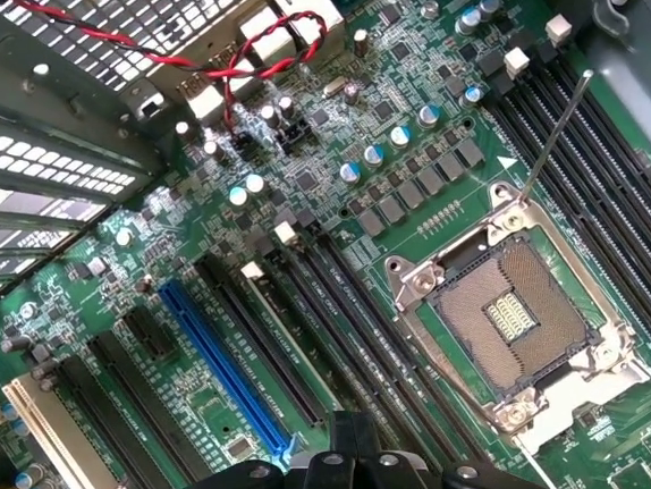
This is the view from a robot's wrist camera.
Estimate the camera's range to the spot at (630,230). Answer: Roughly 19.0 centimeters.
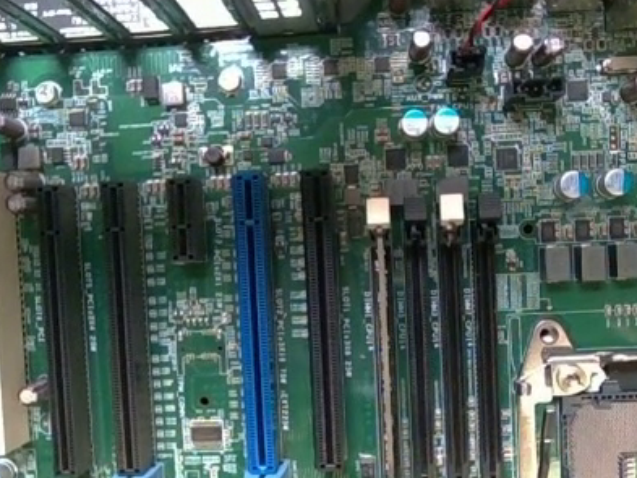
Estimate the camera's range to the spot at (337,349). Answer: Roughly 19.1 centimeters.
